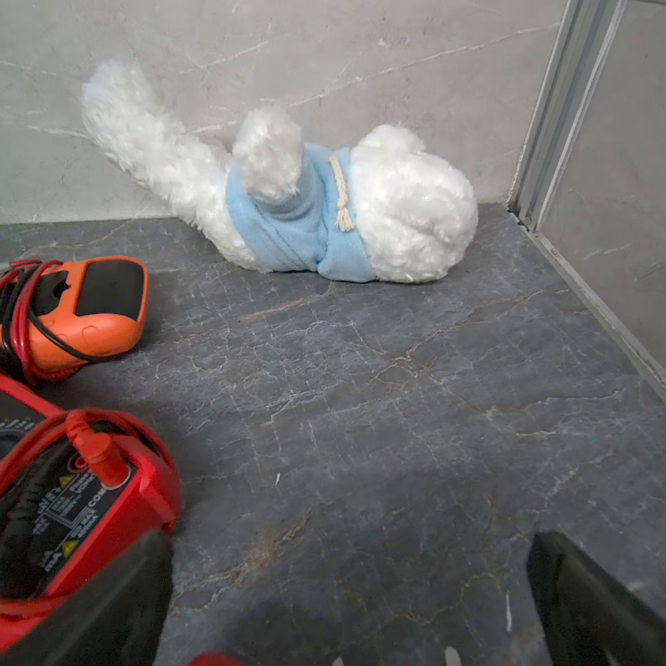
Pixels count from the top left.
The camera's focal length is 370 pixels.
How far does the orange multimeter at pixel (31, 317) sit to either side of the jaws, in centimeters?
20.1 left

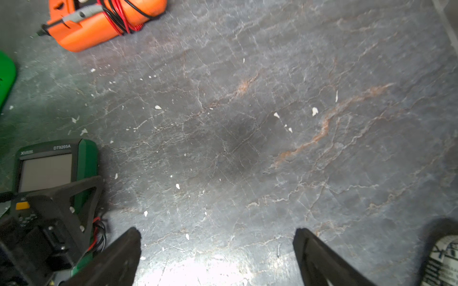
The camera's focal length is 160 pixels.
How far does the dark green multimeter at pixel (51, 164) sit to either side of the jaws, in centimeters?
19.3 left

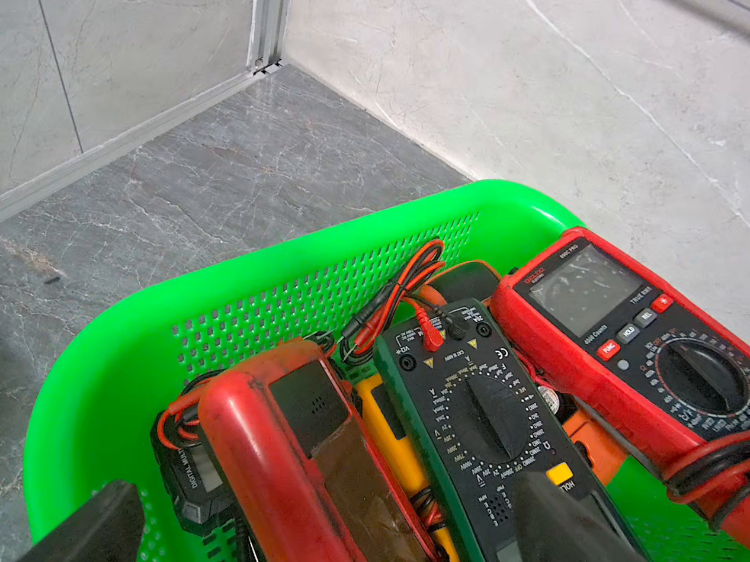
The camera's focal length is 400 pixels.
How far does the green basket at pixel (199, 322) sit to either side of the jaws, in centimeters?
6.8 left

